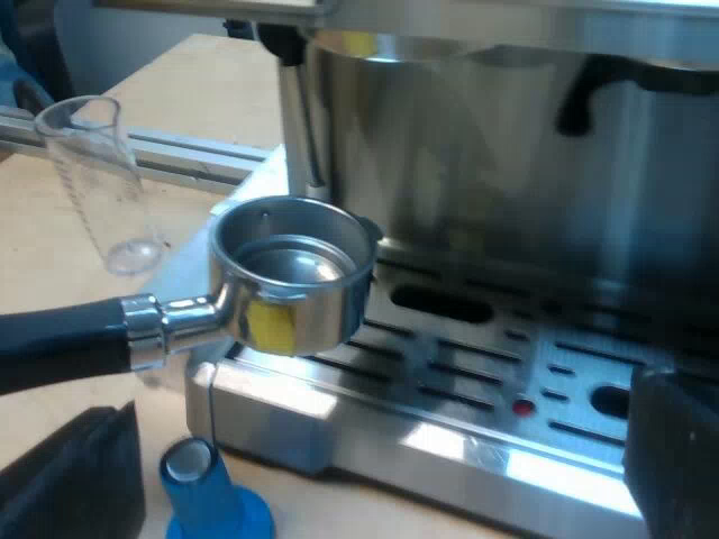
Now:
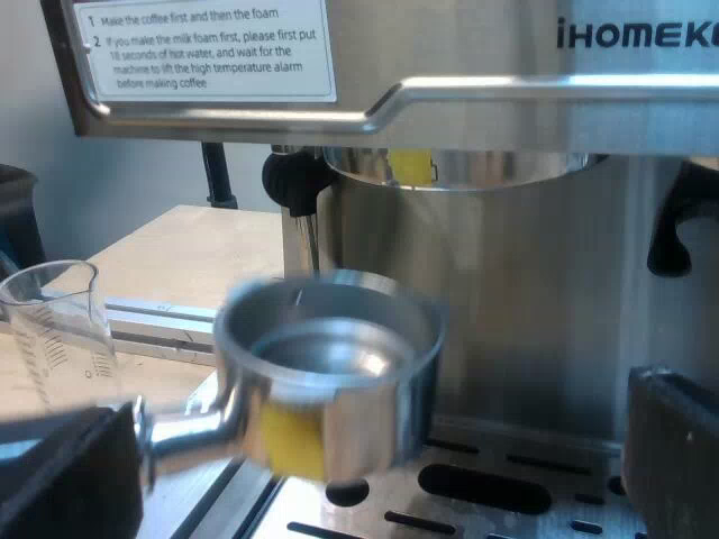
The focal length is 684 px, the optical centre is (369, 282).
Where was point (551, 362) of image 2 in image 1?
[505, 202]
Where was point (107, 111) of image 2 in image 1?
out of view
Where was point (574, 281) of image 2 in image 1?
[527, 133]
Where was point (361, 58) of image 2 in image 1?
out of view
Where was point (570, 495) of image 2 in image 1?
[508, 310]
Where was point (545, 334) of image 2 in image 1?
[501, 178]
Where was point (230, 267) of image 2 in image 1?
[244, 100]
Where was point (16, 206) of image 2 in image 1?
[39, 27]
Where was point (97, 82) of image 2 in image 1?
out of view
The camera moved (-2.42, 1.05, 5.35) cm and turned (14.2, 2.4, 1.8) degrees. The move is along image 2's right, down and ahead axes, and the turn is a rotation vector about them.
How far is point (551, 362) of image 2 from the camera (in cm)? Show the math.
Match in image 1: (505, 202)
Lens distortion: small
With the camera's turn undone = (505, 202) rotated by (-14.2, -2.4, -1.8) degrees = (476, 369)
Shift in x = 476 - 551 = -75 px
Pixels from centre = 476 - 369 = 107 px
Depth = (focal length * move right - pixels from centre * move ahead) / shift = (684 * (-2.42) - 107 * 5.35) / (-75) = (-1655.28 - 572.45) / (-75) = -2227.73 / (-75) = 29.7 cm
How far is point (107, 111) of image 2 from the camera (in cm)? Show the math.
Match in image 1: out of view, so can't triangulate
Depth by eye: about 19.0 cm
